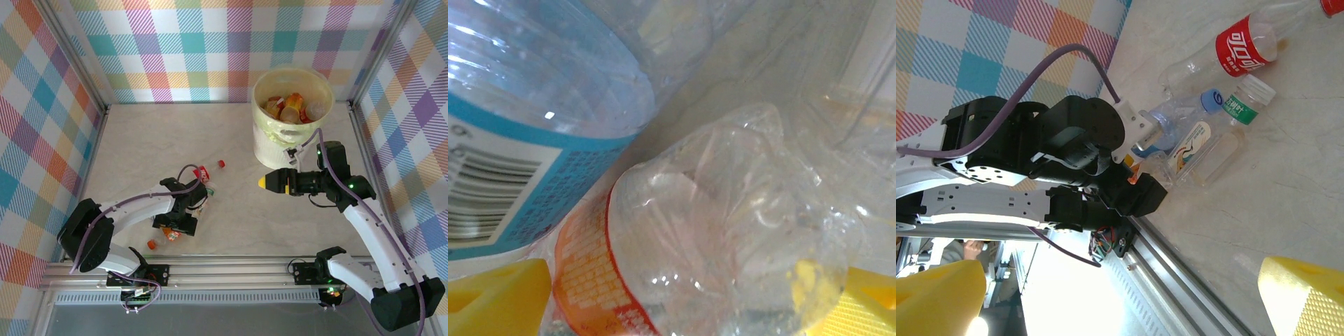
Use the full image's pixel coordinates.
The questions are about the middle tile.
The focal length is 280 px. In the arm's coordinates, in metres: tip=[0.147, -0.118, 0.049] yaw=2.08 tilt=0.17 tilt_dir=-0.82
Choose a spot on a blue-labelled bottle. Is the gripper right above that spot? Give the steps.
Blue-labelled bottle: pixel (525, 140)
Spot straight below the gripper: (670, 272)
Offset right in the picture ≈ -0.019 m
Offset up in the picture ≈ 0.058 m
Picture right, in the arm's axes = (cos(yaw), sin(yaw)) = (cos(2.08), sin(2.08)) = (-0.487, 0.873)
Picture up, in the arm's axes = (-sin(yaw), cos(yaw)) = (-0.873, -0.487)
Move = offset right × picture right + offset up × picture up = -0.019 × (-0.487, 0.873) + 0.058 × (-0.873, -0.487) = (-0.041, -0.045) m
Target = tip + move = (0.147, -0.118) + (-0.041, -0.045) = (0.106, -0.163) m
Distance to move = √((-0.041)² + (-0.045)²) = 0.061 m
Lined up (within 0.02 m)? 0.061 ≥ 0.02, so no
